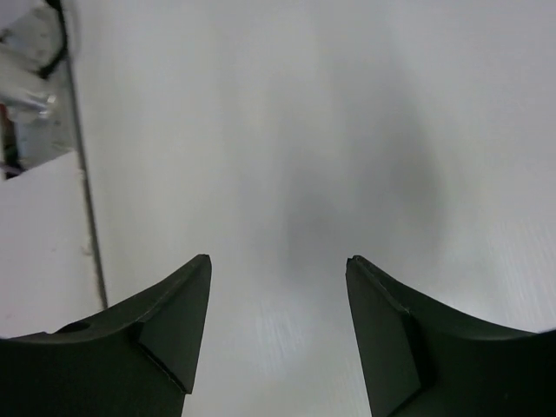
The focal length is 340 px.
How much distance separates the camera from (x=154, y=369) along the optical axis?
0.275 ft

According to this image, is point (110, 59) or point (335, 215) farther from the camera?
point (110, 59)

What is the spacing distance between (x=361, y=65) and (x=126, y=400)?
0.30 m

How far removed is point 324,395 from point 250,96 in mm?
284

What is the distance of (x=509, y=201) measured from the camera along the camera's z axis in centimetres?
25.7

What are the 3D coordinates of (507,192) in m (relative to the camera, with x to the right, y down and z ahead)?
(0.170, -0.016, 0.258)

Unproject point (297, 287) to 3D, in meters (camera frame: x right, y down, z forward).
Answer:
(0.012, 0.067, 0.309)

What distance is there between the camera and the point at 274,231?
31.9 cm

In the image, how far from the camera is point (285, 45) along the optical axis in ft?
1.07

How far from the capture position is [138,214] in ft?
1.22

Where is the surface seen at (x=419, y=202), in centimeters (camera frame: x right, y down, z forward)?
(11.0, -0.8, 27.8)

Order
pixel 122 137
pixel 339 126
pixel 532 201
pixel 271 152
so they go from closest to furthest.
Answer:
pixel 532 201 < pixel 339 126 < pixel 271 152 < pixel 122 137

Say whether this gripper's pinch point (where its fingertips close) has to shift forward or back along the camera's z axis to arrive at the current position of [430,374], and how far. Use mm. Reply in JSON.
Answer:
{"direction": "back", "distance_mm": 81}

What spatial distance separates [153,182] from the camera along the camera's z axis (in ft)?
1.21

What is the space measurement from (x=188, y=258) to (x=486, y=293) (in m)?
0.27

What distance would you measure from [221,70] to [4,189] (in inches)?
13.26

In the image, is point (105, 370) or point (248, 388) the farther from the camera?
point (248, 388)

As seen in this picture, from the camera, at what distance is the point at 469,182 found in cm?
26.7

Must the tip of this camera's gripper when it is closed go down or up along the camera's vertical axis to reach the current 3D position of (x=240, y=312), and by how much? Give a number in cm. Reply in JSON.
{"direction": "down", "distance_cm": 7.4}

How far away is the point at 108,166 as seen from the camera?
1.284 ft

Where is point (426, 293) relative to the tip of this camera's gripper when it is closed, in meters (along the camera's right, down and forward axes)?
(0.117, 0.043, 0.124)

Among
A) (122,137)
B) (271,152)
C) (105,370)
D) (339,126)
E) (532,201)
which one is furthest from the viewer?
(122,137)

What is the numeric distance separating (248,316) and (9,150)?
37.8 centimetres

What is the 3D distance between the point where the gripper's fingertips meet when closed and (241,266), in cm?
18.6

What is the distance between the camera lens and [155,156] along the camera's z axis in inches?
14.55

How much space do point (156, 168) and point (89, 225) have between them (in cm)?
11.0

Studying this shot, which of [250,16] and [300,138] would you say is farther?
[250,16]
